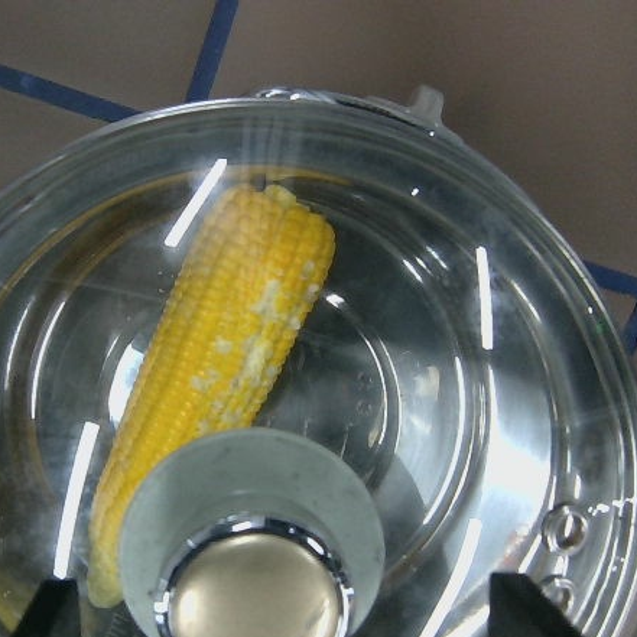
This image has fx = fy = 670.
Q1. For alignment with the lid located at column 455, row 367, would you move the gripper left or right? Tell me briefly.
A1. Right!

Q2. Robot, how far are your fingertips from the corn? Round it. Answer in a sentence.
A2. Distance is 11 centimeters.

Q3. distance camera the lid located at column 455, row 367
Round it. Tell me briefly.
A3. 26 centimeters.

Q4. by how far is the lid located at column 455, row 367 above or below the gripper axis in the wrist cam image
Round it. Tell me briefly.
A4. Should be 4 centimeters up.

